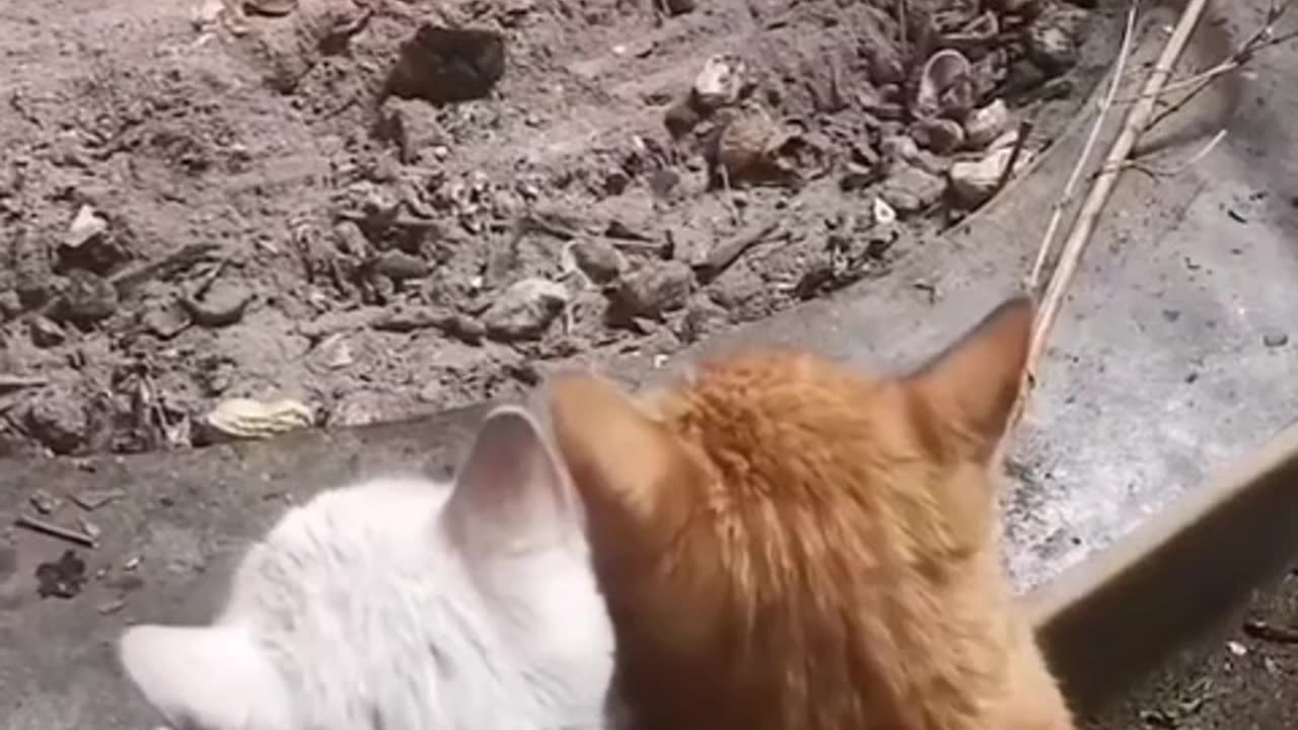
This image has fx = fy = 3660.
the small stick on ground at pixel column 55, row 530 vs the rock at pixel column 448, row 64 closest: The small stick on ground
depth at the point at column 154, row 387: 110.4 cm
depth of the white cat at pixel column 403, row 609: 92.7 cm
range to the point at column 1033, row 224: 109.8 cm
estimated depth of the point at column 1087, row 351: 108.2 cm
